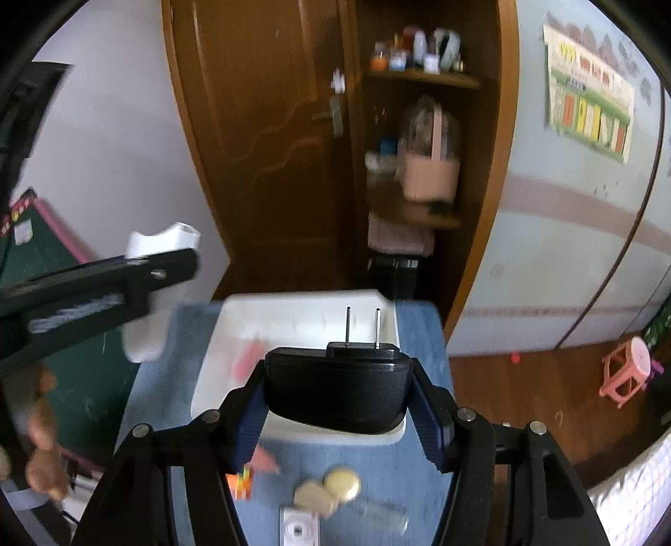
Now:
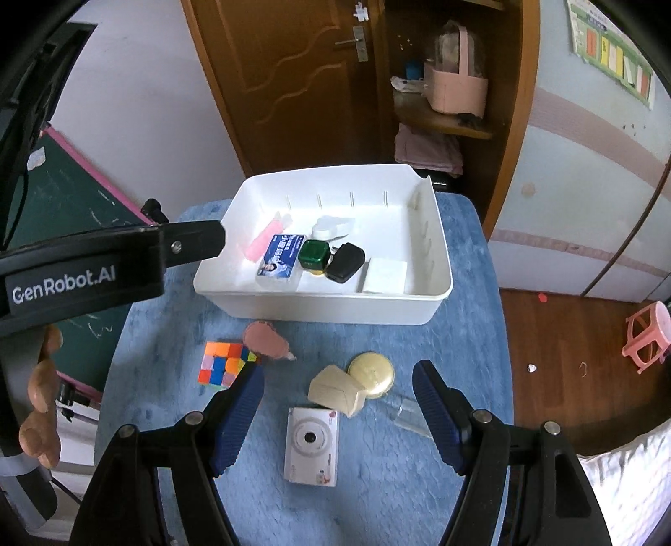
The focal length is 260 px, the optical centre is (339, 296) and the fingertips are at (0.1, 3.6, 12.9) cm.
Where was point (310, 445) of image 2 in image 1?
[298, 537]
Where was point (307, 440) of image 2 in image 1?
[295, 534]
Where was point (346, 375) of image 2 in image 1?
[322, 488]
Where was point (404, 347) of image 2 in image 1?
[369, 461]
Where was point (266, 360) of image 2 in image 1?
[257, 473]
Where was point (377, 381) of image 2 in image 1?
[347, 488]
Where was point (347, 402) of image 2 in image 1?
[324, 505]
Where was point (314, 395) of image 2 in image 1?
[299, 501]
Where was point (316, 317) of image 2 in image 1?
[296, 441]
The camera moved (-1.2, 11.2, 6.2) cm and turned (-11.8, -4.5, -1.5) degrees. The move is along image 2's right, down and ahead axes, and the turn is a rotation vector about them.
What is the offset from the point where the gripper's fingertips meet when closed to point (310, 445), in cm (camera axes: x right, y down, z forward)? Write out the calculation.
Same point in image 1: (298, 537)
Lens distortion: too large to triangulate
Estimated depth ~ 23.8 cm
Right of the camera ~ -3.1 cm
Down from the camera ~ 15.5 cm
From the fingertips = (right, down, depth) - fingertips = (-3.1, 15.5, 23.8) - (0.1, 3.6, 12.9) = (-3.2, 11.9, 10.9) cm
Between the fingers? no
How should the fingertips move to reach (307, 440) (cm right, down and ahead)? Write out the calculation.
Same point in image 1: (295, 534)
Lens distortion: too large to triangulate
Estimated depth ~ 24.4 cm
Right of the camera ~ -3.4 cm
Down from the camera ~ 15.3 cm
From the fingertips = (right, down, depth) - fingertips = (-3.4, 15.3, 24.4) - (0.1, 3.6, 12.9) = (-3.5, 11.7, 11.5) cm
Between the fingers? no
